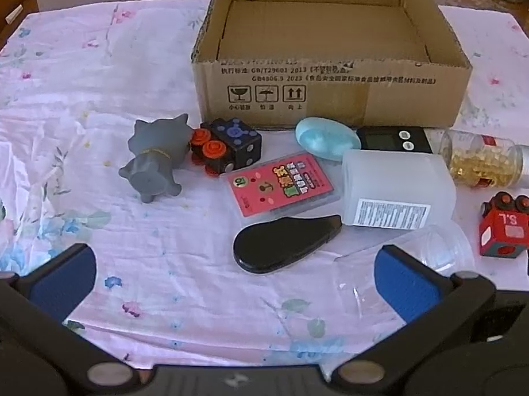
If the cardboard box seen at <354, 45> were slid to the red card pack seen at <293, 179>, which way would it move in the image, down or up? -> down
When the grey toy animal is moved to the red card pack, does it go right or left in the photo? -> right
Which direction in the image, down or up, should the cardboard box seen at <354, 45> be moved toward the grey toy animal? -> down
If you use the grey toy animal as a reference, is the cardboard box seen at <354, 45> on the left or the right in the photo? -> right
